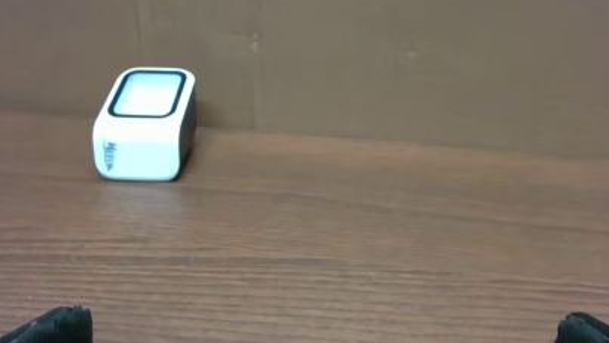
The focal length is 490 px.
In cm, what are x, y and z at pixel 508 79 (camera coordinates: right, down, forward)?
(24.1, -10.9, 56.6)

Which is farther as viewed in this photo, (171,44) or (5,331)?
(171,44)

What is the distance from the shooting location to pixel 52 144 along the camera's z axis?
60.5 centimetres

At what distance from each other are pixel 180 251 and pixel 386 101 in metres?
0.32

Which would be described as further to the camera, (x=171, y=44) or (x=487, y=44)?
(x=171, y=44)

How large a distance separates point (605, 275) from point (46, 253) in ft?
1.51

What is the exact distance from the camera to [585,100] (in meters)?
0.56

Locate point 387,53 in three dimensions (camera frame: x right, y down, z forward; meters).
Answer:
(0.100, -0.141, 0.579)

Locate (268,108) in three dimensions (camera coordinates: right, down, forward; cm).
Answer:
(-4.7, -8.3, 63.9)

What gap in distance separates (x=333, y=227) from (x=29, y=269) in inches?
9.90

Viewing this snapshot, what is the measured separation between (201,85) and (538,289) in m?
0.46

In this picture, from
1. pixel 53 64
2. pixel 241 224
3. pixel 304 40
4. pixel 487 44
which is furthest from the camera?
pixel 53 64

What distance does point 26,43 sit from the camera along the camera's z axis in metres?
0.66

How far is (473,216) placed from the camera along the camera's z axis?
0.47 metres

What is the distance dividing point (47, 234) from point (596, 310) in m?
0.45

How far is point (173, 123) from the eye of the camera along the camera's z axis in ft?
1.66

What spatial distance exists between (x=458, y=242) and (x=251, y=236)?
18.3 cm

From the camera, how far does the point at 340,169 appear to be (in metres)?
0.55

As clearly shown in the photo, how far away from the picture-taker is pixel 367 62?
588mm

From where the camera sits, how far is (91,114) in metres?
0.69

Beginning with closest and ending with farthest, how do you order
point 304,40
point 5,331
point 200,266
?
point 5,331
point 200,266
point 304,40

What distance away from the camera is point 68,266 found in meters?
0.40
